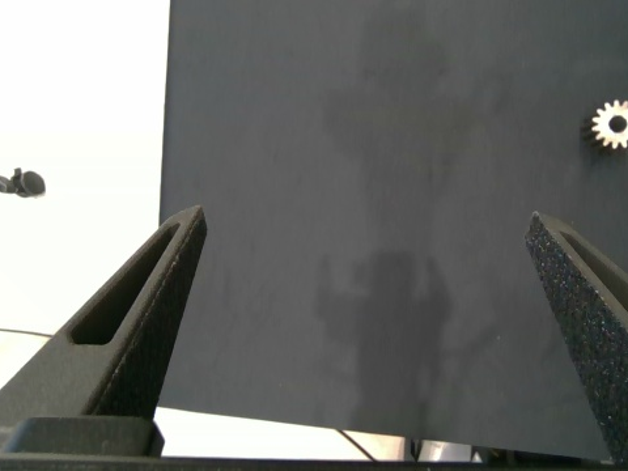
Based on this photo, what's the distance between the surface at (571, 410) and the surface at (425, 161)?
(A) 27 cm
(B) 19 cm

(A)

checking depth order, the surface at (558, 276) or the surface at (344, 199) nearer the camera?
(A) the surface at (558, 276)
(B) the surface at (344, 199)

(A)

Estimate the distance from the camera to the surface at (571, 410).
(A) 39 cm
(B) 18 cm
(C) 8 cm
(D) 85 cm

(A)

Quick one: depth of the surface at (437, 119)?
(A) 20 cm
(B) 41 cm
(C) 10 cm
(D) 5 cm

(B)

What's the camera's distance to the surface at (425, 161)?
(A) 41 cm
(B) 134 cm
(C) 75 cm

(A)

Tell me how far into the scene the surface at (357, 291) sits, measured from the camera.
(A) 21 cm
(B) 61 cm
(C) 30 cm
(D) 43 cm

(D)

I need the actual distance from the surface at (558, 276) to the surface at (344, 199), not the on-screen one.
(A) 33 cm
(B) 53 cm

(A)

